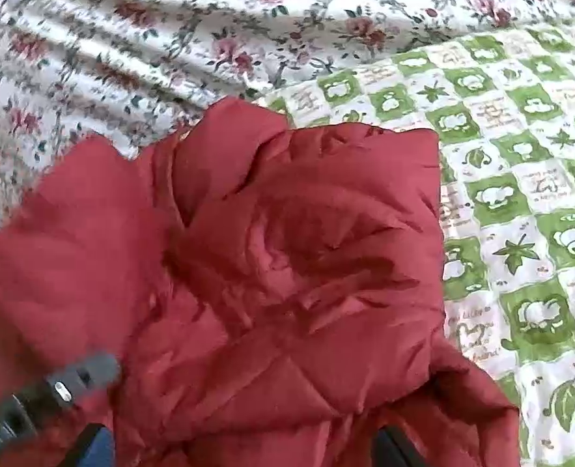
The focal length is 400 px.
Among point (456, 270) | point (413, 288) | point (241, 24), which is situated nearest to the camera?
point (413, 288)

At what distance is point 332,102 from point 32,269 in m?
0.301

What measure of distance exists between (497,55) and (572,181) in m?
0.173

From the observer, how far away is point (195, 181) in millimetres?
329

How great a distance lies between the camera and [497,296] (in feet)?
0.631

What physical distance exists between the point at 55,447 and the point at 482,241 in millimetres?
311

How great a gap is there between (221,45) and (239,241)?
0.265 metres

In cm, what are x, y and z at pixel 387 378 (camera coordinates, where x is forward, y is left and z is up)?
(15.5, -4.3, -5.8)

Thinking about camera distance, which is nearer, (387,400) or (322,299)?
(387,400)

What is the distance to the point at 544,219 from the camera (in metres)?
0.207

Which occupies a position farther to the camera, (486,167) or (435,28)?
(435,28)

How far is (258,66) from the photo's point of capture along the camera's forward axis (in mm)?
411

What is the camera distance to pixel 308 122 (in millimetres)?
385

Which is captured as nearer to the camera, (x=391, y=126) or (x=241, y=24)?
(x=391, y=126)

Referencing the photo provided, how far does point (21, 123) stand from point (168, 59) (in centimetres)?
20.6

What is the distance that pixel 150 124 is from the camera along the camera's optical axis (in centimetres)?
44.4

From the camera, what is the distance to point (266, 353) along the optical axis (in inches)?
7.30

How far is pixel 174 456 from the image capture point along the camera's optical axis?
18.8cm

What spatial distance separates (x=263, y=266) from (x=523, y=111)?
0.244 m

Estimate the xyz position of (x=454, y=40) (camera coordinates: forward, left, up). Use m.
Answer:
(0.355, -0.172, 0.206)

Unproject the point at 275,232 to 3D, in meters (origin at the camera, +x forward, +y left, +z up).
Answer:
(0.231, 0.007, 0.000)

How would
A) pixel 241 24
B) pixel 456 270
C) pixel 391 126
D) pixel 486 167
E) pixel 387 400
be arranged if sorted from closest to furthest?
pixel 387 400, pixel 456 270, pixel 486 167, pixel 391 126, pixel 241 24

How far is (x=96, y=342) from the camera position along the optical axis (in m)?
0.207
